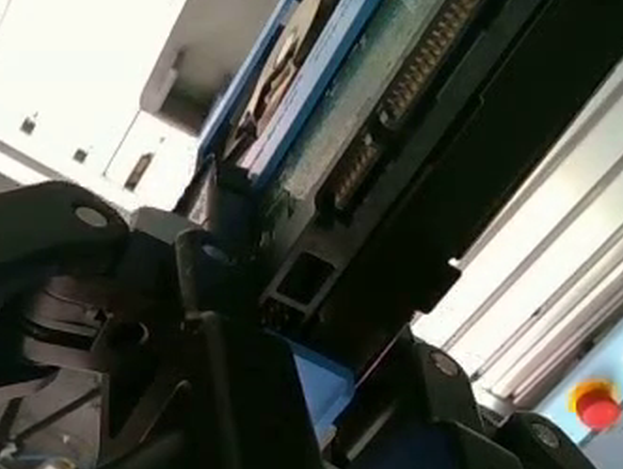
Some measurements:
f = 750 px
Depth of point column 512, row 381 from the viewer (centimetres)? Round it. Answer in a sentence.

Relative to the camera, point column 512, row 381 sits at a depth of 63 cm.

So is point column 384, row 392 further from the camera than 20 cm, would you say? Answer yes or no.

No

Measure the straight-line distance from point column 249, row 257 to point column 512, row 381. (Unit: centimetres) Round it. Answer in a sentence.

The actual distance between point column 249, row 257 and point column 512, row 381 is close to 55 cm.

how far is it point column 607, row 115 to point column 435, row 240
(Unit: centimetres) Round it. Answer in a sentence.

The segment joining point column 607, row 115 and point column 435, row 240 has a length of 45 cm.

